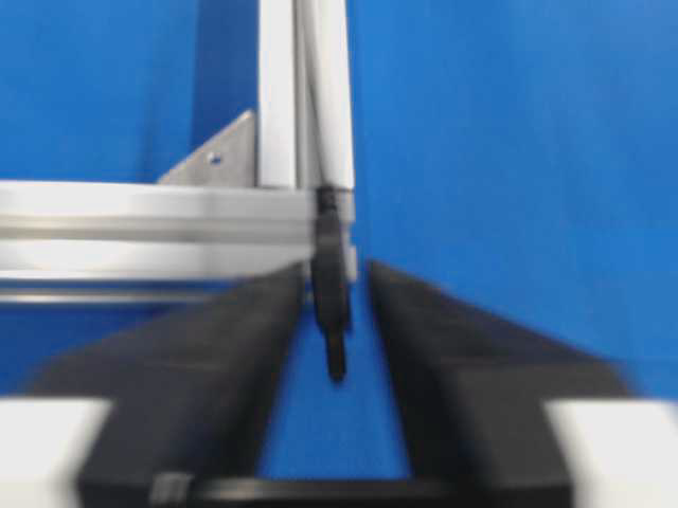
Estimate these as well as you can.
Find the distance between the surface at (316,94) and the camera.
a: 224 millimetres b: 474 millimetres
a
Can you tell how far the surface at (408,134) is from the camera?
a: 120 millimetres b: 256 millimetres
b
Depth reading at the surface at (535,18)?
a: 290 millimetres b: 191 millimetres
a
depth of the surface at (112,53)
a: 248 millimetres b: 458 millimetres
a
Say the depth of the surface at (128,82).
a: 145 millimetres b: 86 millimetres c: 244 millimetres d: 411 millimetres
c
